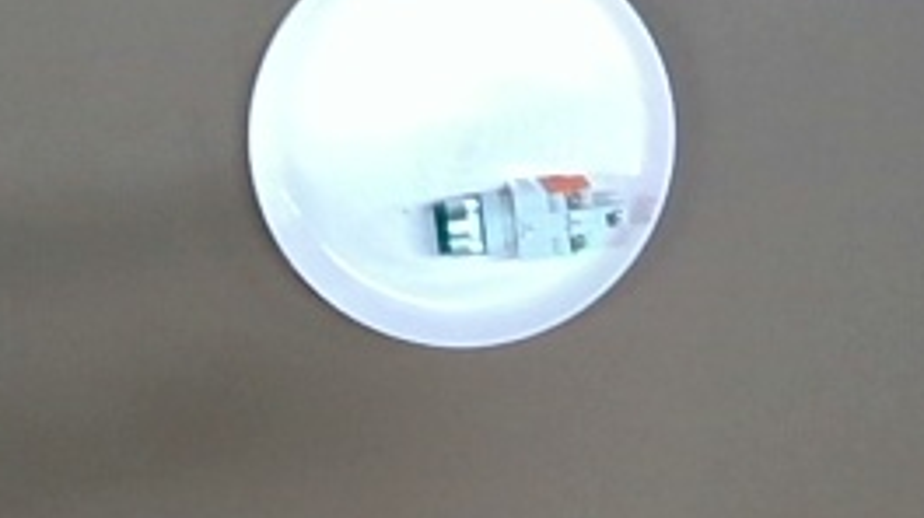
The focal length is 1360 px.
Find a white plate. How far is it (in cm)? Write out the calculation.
Position in the image: (467, 61)
Endpoints: (250, 136), (673, 136)
Size in pixels = 673 - 250 = 423 px
Physical size ~ 18.5 cm
Depth = focal length * physical size / size in pixels = 1360 * 18.5 / 423 = 59.5 cm
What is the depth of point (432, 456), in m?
0.629
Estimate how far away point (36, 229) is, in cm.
61.5
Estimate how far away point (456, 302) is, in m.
0.610
